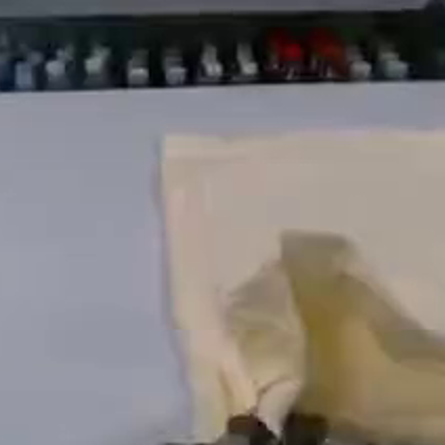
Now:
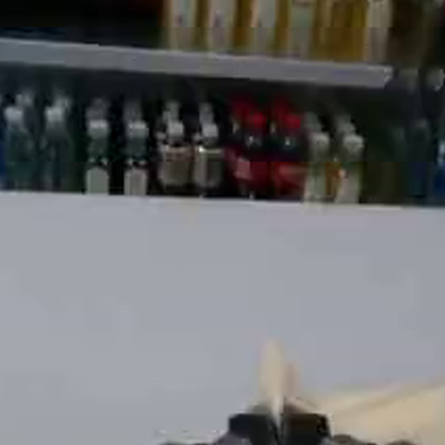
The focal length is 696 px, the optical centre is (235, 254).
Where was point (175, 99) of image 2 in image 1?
[213, 42]
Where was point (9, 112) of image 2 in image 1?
[50, 66]
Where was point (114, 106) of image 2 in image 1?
[152, 52]
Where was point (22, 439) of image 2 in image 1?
[40, 277]
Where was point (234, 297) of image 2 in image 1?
[256, 162]
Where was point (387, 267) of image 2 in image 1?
[417, 132]
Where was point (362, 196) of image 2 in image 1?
hidden
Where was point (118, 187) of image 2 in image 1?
hidden
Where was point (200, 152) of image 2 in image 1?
hidden
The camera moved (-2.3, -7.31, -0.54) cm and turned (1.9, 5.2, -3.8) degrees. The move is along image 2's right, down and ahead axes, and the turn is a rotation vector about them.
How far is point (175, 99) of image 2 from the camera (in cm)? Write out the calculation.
Same point in image 1: (213, 42)
Lens distortion: small
Corrected for the turn = (213, 42) rotated by (-1.9, -5.2, 3.8) degrees = (163, 63)
Shift in y = 63 - 99 = -36 px
Pixels from centre = 63 - 254 = -191 px
Depth = (focal length · move down - pixels from centre · move ahead) / shift = (696 · (-7.31) - (-191) · (-0.54)) / (-36) = (-5087.76 - 103.14) / (-36) = -5190.9 / (-36) = 144.2 cm
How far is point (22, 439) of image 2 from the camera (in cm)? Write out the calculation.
Same point in image 1: (40, 277)
Lens distortion: small
Corrected for the turn = (40, 277) rotated by (-1.9, -5.2, 3.8) degrees = (-32, 286)
Shift in y = 286 - 439 = -153 px
Pixels from centre = 286 - 254 = 32 px
Depth = (focal length · move down - pixels from centre · move ahead) / shift = (696 · (-7.31) - 32 · (-0.54)) / (-153) = (-5087.76 - (-17.28)) / (-153) = -5070.48 / (-153) = 33.1 cm
